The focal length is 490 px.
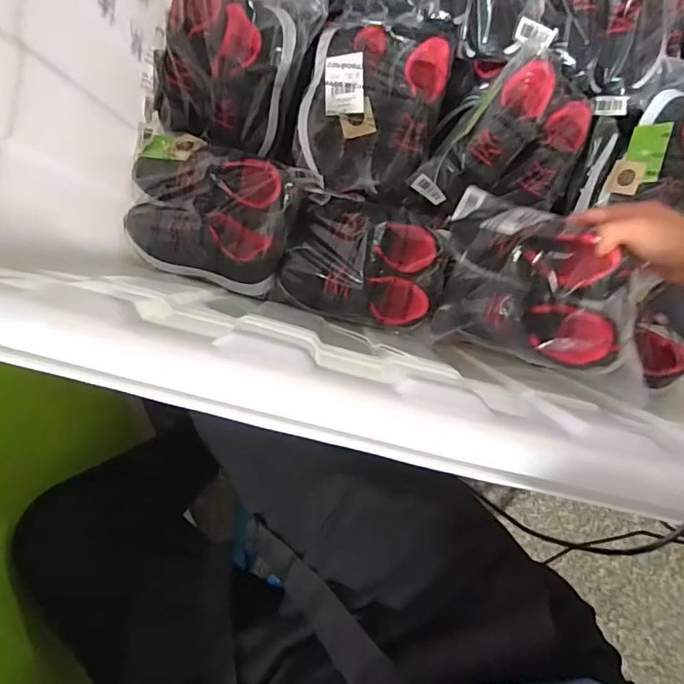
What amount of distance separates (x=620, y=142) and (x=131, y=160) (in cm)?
68.4

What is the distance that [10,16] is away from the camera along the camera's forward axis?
16.88 inches

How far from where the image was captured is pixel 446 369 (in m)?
0.48

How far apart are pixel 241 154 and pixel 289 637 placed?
57.0 cm

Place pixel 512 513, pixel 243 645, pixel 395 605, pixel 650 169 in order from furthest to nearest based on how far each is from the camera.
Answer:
pixel 512 513 > pixel 650 169 > pixel 243 645 > pixel 395 605

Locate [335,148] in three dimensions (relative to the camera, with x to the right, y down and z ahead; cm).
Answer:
(-0.8, -25.6, 65.1)

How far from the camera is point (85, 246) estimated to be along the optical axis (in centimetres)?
57.7

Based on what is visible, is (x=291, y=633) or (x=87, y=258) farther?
(x=87, y=258)

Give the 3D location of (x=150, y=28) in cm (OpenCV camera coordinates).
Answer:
(-25.0, -40.9, 64.2)

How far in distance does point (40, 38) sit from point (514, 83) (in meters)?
0.54

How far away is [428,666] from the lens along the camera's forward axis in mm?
355

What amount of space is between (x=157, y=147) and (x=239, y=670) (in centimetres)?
62.4

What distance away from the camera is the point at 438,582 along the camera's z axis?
384mm

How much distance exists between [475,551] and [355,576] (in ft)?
0.33

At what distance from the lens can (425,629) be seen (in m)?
0.37

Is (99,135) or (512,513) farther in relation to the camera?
(512,513)

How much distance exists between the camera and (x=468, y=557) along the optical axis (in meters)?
0.40

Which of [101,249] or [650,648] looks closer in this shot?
[101,249]

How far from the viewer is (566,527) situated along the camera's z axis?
3.425ft

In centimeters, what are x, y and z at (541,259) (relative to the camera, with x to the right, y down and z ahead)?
(21.5, -8.9, 53.2)

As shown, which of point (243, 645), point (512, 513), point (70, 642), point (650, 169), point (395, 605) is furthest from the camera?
point (512, 513)

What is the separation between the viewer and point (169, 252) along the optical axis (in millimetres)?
675

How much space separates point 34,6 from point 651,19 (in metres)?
0.72
